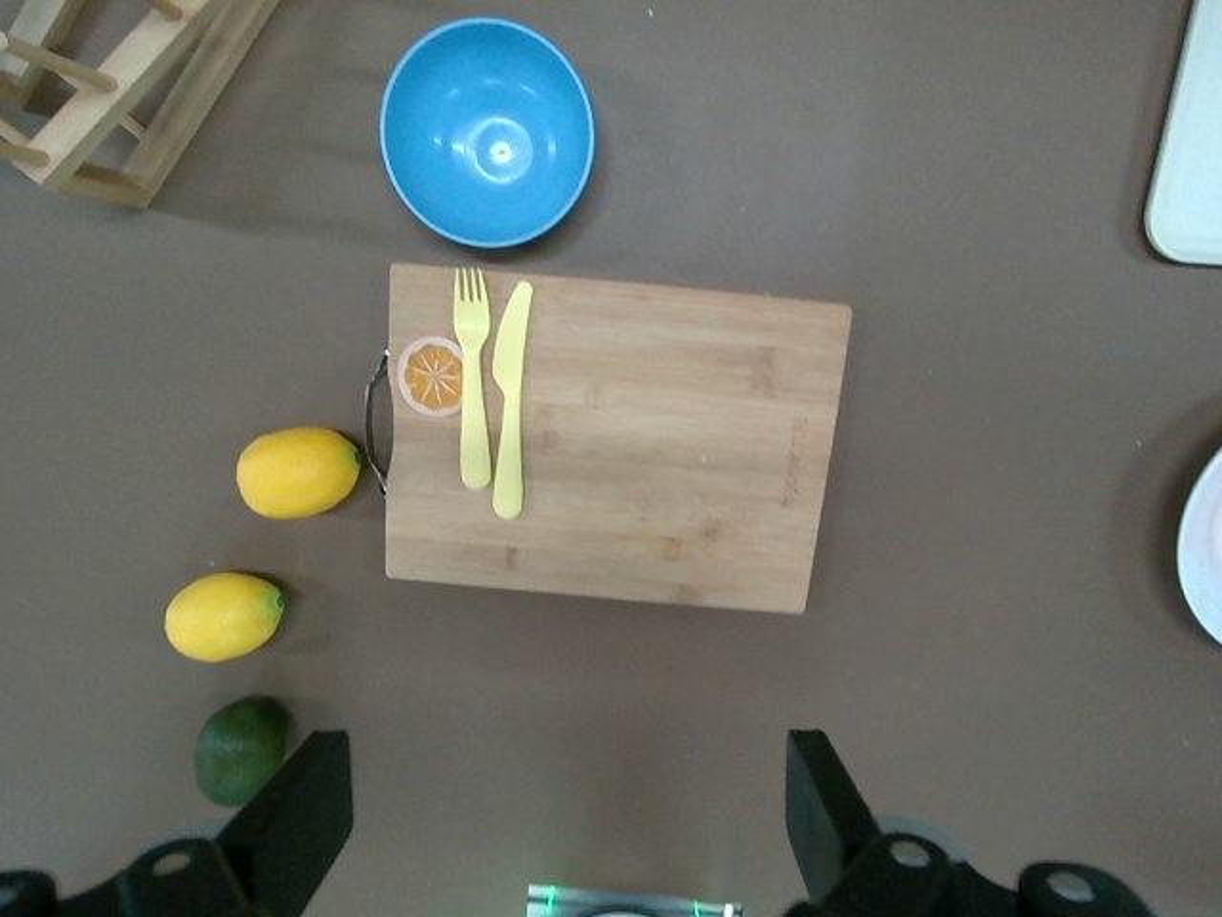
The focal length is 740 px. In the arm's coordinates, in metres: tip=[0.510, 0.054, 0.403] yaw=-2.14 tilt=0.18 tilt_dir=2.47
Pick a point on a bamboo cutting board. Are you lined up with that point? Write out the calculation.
Bamboo cutting board: at (680, 405)
Spot straight below the gripper: (612, 407)
Gap right in the image ~ 0.051 m
Gap up in the image ~ 0.000 m
Image right, in the arm's axes = (cos(yaw), sin(yaw)) = (cos(-2.14), sin(-2.14)) = (-0.539, -0.842)
Image up, in the arm's axes = (-sin(yaw), cos(yaw)) = (0.842, -0.539)
Move = gap right * image right + gap up * image up = 0.051 * (-0.539, -0.842) + 0.000 * (0.842, -0.539) = (-0.027, -0.043) m
New position = tip + move = (0.510, 0.054) + (-0.027, -0.043) = (0.483, 0.011) m
Distance to move = sqrt((-0.027)**2 + (-0.043)**2) = 0.051 m
Lined up (within 0.02 m)? 0.051 >= 0.02, so no
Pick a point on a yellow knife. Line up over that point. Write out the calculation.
Yellow knife: at (510, 339)
Spot straight below the gripper: (612, 407)
Gap right in the image ~ -0.071 m
Gap up in the image ~ 0.050 m
Image right, in the arm's axes = (cos(yaw), sin(yaw)) = (cos(-2.14), sin(-2.14)) = (-0.539, -0.842)
Image up, in the arm's axes = (-sin(yaw), cos(yaw)) = (0.842, -0.539)
Move = gap right * image right + gap up * image up = -0.071 * (-0.539, -0.842) + 0.050 * (0.842, -0.539) = (0.080, 0.033) m
New position = tip + move = (0.510, 0.054) + (0.080, 0.033) = (0.590, 0.087) m
Distance to move = sqrt(0.080**2 + 0.033**2) = 0.087 m
Lined up before moving (within 0.02 m)? 0.087 >= 0.02, so no
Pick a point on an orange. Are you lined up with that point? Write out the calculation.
Orange: at (430, 363)
Spot straight below the gripper: (612, 407)
Gap right in the image ~ -0.130 m
Gap up in the image ~ 0.034 m
Image right, in the arm's axes = (cos(yaw), sin(yaw)) = (cos(-2.14), sin(-2.14)) = (-0.539, -0.842)
Image up, in the arm's axes = (-sin(yaw), cos(yaw)) = (0.842, -0.539)
Move = gap right * image right + gap up * image up = -0.130 * (-0.539, -0.842) + 0.034 * (0.842, -0.539) = (0.099, 0.091) m
New position = tip + move = (0.510, 0.054) + (0.099, 0.091) = (0.609, 0.145) m
Distance to move = sqrt(0.099**2 + 0.091**2) = 0.134 m
Lined up (within 0.02 m)? 0.134 >= 0.02, so no
